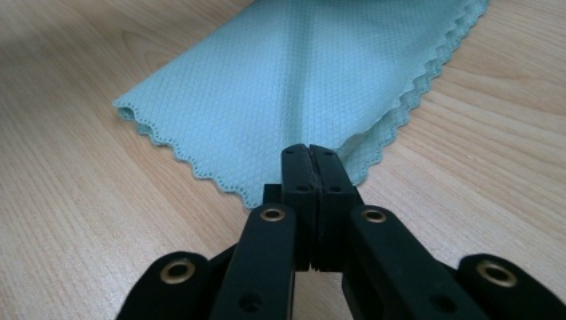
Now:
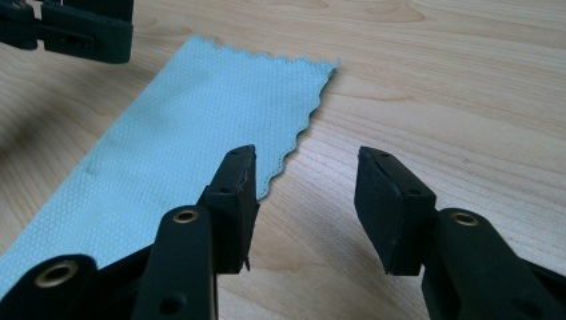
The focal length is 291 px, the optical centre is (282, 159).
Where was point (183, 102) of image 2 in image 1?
out of view
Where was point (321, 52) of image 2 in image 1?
out of view
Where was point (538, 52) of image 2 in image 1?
out of view
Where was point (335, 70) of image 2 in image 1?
out of view
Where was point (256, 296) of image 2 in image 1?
[483, 90]
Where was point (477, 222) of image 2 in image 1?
on the gripper
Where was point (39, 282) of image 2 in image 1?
on the gripper
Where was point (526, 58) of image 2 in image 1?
out of view
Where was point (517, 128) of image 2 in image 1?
out of view
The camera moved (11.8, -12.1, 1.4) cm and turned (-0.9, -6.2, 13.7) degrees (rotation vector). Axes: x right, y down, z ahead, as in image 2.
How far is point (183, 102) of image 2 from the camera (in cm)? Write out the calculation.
Same point in image 1: out of view, so can't triangulate
Depth by eye ≈ 19.6 cm
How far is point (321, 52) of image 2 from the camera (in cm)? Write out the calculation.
Same point in image 1: out of view, so can't triangulate
Depth by eye ≈ 18.6 cm
